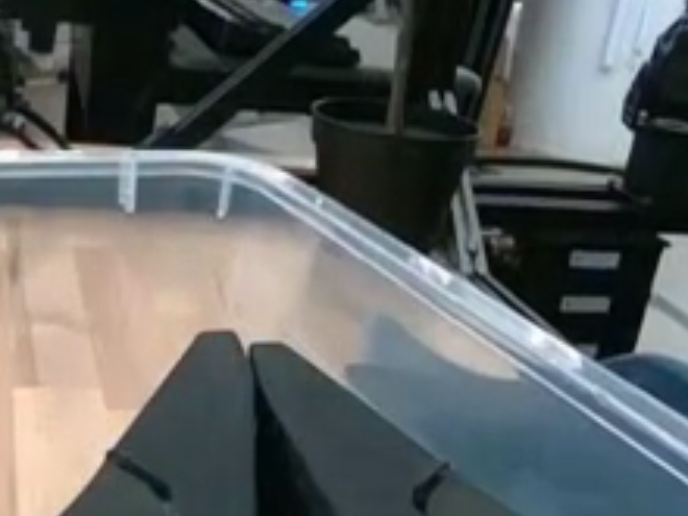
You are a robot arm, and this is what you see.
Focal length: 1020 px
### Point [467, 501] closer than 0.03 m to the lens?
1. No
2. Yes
1

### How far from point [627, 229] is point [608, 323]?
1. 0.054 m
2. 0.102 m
2

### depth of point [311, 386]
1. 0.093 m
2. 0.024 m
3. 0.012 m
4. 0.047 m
1

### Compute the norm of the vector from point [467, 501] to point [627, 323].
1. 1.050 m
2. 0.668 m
1

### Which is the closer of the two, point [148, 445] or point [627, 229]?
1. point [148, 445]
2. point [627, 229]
1

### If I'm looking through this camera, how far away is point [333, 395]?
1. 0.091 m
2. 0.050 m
1

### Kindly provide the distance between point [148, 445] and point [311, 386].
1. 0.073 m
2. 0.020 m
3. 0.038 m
2

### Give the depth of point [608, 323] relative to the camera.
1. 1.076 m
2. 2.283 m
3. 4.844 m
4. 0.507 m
1

